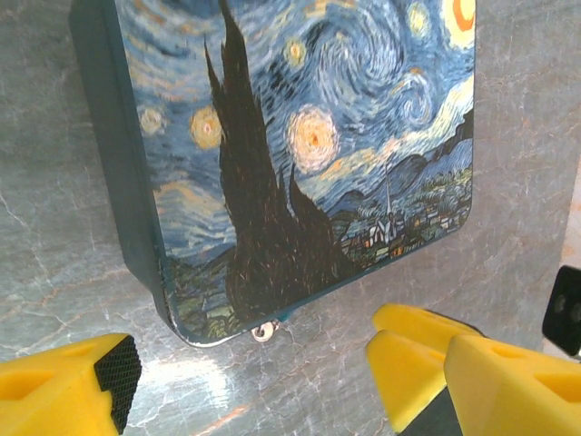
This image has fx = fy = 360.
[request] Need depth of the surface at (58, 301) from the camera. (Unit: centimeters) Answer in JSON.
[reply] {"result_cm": 15.3}
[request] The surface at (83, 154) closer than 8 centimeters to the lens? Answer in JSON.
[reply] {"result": false}
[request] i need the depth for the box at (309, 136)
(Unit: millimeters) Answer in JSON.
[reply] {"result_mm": 125}
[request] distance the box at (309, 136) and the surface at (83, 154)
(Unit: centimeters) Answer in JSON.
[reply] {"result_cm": 9.8}
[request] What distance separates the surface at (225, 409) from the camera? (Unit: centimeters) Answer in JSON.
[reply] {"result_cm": 21.1}
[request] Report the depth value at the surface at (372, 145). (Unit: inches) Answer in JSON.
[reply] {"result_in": 5.7}
